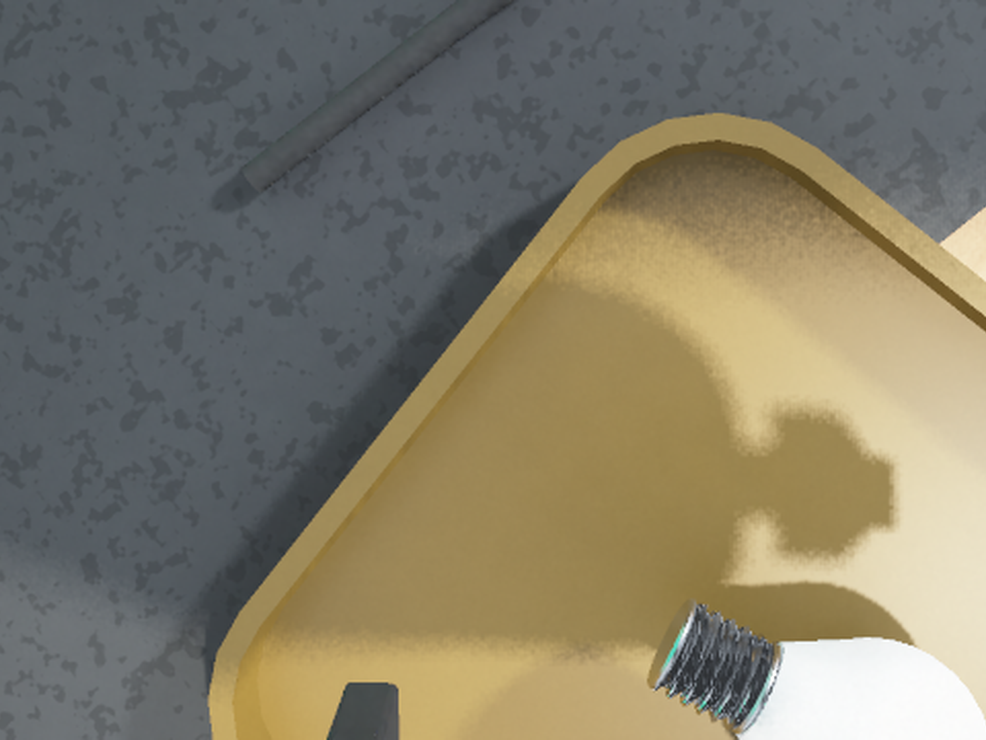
In the direction the fingers point, how far is the bulb ahead of the jaws? Measure in cm. No need to be exact.
Answer: 4
In the direction the fingers point, how far is the tray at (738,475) ahead of the jaws? Measure in cm. No need to be exact.
Answer: 7
In the direction the fingers point, how far is pixel (204,445) ahead of the jaws? Measure in cm. No need to be exact.
Answer: 8
In the direction the fingers point, how far is pixel (839,506) ahead of the jaws? Measure in cm. No need to be exact.
Answer: 7
In the direction the fingers point, how far is pixel (290,56) ahead of the jaws? Measure in cm. No need to be exact.
Answer: 10
Would the tool's pointing direction hit within 0.9 centimeters of the bulb? (yes/no)
Answer: No
Gripper-to-pixel (204,445) alignment offset, please. Measure in cm. No need to be exact. Positive means right and down.
Answer: [-10, 0]
What's the sideways correction so the jaws line up with pixel (839,506)? Measure in cm. No need to be exact. Count right as positive.
Answer: 2
